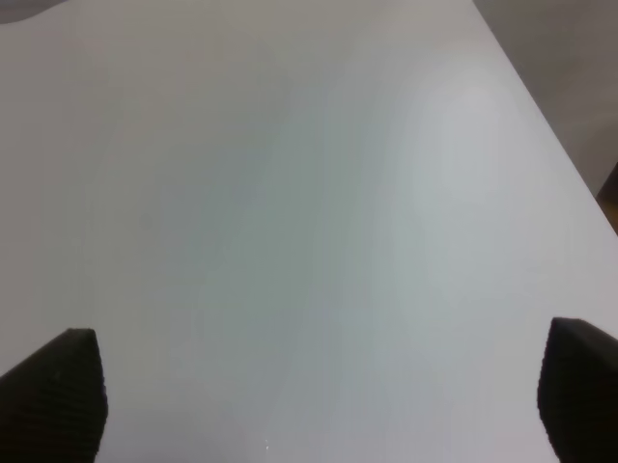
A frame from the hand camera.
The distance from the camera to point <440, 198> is 476 mm.
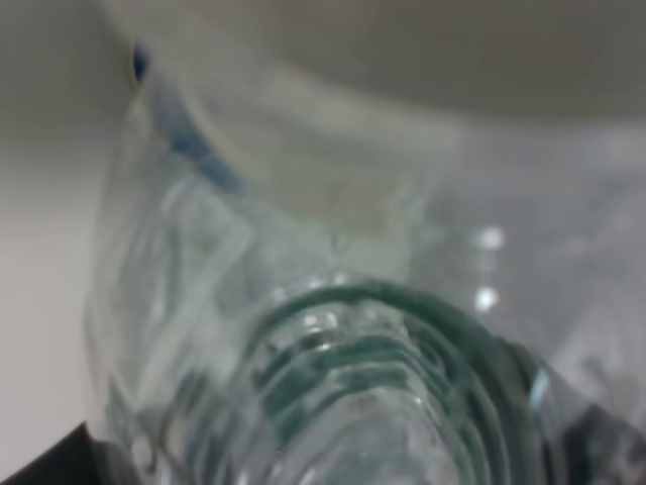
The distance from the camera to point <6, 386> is 213 mm.
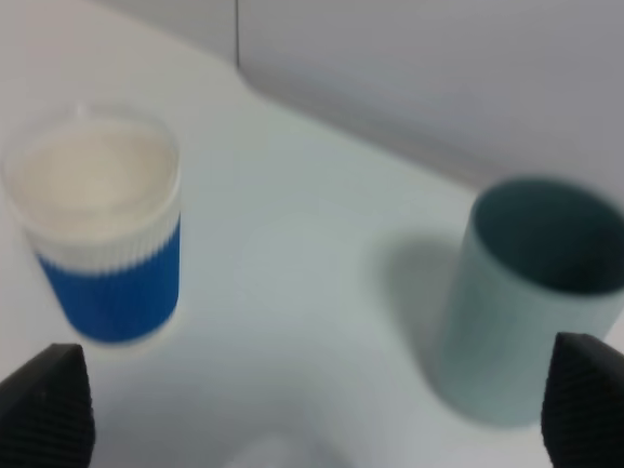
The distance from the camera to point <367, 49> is 468 mm.
